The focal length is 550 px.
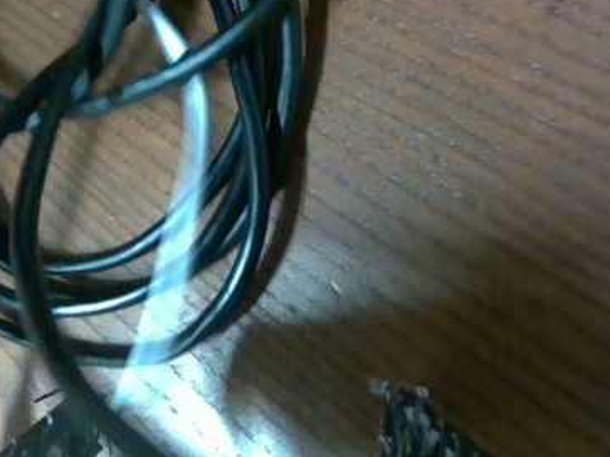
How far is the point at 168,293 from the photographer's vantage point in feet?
0.405

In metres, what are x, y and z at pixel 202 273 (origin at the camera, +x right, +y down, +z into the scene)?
(-0.023, 0.010, 0.121)

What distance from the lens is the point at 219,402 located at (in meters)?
0.119

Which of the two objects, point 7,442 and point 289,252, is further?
point 7,442

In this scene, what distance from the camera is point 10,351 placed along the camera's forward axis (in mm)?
138

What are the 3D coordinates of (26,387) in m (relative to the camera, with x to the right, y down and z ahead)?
(-0.075, 0.043, 0.136)

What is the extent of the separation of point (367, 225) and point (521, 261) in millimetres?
28

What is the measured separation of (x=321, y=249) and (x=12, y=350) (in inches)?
3.59

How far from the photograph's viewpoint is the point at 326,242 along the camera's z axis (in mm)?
114

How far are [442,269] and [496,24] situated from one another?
0.151 feet

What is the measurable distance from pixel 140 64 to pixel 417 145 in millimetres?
69

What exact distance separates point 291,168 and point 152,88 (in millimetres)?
34

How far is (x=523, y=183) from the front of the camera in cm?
10.4

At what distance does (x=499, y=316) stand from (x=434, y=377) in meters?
0.016

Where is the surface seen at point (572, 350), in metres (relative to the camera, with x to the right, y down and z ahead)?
(0.045, 0.021, 0.100)

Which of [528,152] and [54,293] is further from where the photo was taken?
[54,293]

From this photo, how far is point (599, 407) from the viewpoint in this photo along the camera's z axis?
0.098m

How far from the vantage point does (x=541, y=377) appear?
0.101 metres

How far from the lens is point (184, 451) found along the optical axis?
12.1 centimetres

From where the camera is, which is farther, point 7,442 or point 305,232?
point 7,442

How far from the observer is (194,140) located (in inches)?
4.89
